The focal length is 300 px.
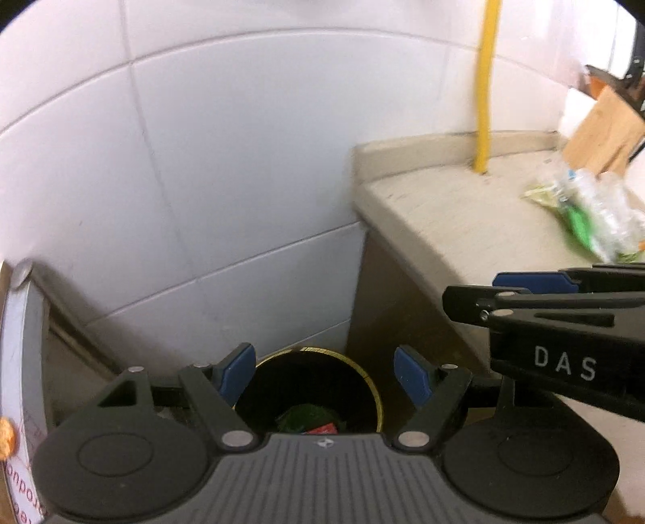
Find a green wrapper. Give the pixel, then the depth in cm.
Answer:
(304,419), 59.4 cm

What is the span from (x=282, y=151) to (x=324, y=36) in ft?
0.403

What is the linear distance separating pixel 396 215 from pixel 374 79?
147 millimetres

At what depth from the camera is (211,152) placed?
240 mm

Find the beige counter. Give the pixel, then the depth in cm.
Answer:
[451,226], 28.1 cm

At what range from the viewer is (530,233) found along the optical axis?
0.282 m

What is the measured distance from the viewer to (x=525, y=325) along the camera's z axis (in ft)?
0.214

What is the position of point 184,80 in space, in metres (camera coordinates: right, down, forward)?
(-0.111, -0.156, 0.181)

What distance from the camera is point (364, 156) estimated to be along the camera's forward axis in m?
0.308

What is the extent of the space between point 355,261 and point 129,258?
1.029ft

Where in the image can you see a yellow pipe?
[485,81]

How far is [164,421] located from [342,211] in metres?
0.339

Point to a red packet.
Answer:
(322, 430)

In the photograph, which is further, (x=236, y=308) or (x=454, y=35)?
(x=236, y=308)

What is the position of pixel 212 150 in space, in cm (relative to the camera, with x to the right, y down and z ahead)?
(-10.1, -11.4, 23.9)

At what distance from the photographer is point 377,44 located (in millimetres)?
225

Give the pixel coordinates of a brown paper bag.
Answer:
(604,134)

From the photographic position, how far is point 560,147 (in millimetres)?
477

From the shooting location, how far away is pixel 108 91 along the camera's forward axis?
0.496 feet

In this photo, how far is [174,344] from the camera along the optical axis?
1.280 feet

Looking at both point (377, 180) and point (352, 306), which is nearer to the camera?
point (377, 180)

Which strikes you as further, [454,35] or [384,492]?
[454,35]
